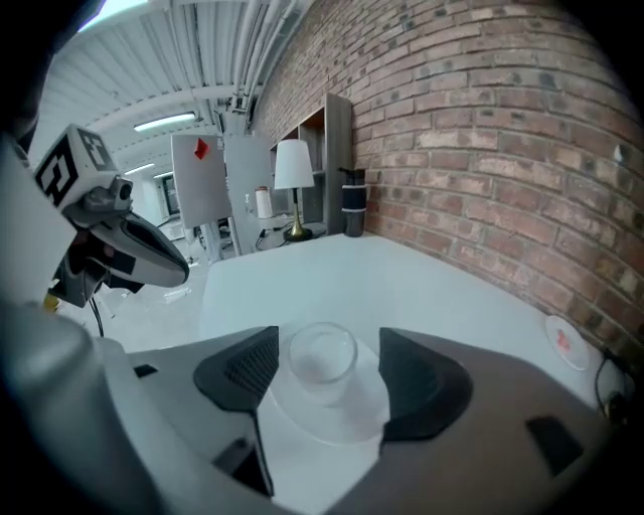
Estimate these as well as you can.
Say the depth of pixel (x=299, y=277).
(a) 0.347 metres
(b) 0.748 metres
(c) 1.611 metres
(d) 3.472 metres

a

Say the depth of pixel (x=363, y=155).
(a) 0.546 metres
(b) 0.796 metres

a

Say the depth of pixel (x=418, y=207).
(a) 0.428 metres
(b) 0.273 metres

a

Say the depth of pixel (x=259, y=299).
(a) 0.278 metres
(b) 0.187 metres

a

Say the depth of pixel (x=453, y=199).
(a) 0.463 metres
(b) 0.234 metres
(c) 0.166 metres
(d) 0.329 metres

d

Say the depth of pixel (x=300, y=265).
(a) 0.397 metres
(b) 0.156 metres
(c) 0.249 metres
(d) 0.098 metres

a

